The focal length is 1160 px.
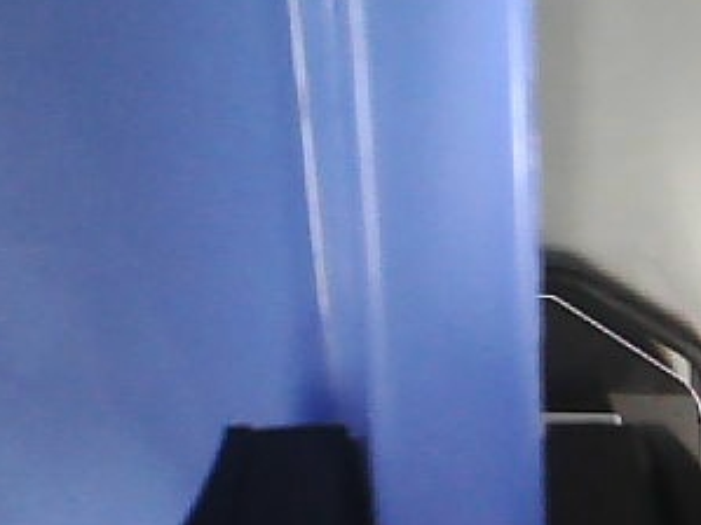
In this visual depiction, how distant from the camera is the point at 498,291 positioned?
0.308 ft

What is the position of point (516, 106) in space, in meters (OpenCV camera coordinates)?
(0.013, -0.012, 0.090)

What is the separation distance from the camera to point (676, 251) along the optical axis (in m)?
1.002

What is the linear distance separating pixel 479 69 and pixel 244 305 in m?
0.085

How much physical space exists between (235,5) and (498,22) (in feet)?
0.257

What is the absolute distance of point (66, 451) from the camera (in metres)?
0.176

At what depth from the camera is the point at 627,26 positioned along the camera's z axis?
0.983 m

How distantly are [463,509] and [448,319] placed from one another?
0.016 metres

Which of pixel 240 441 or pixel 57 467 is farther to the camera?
pixel 57 467

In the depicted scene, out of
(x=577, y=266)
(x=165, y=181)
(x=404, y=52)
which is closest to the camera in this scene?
(x=404, y=52)

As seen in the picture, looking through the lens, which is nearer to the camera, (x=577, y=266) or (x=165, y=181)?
(x=165, y=181)

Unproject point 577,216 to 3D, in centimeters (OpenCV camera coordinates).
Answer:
(22.7, -4.6, 112.9)

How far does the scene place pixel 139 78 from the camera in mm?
163

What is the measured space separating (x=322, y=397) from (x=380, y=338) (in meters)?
0.073

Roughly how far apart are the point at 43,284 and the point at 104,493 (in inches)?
1.28

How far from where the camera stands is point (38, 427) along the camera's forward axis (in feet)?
0.577

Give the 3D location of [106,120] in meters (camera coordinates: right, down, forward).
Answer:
(-0.035, -0.020, 0.165)

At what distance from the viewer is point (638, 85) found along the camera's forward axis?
3.254 feet

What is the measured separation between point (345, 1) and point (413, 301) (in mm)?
25

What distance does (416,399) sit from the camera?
0.097 metres

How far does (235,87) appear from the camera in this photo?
0.531 feet

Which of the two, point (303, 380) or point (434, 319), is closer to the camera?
point (434, 319)

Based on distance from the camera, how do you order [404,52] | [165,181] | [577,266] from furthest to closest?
[577,266] > [165,181] > [404,52]
